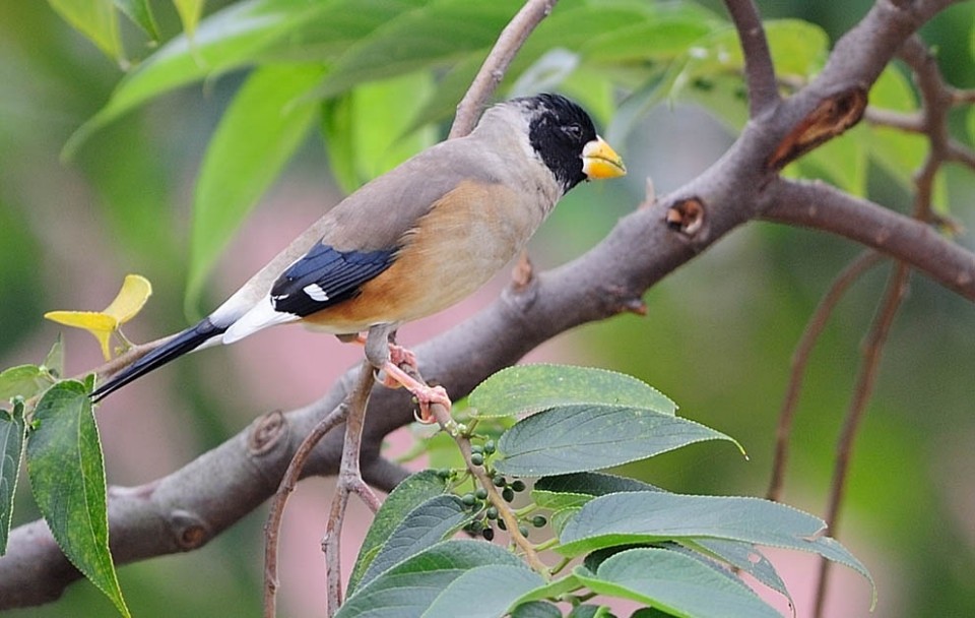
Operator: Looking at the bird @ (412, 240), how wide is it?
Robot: 7.7 centimetres.
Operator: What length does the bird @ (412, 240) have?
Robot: 18.6 centimetres.
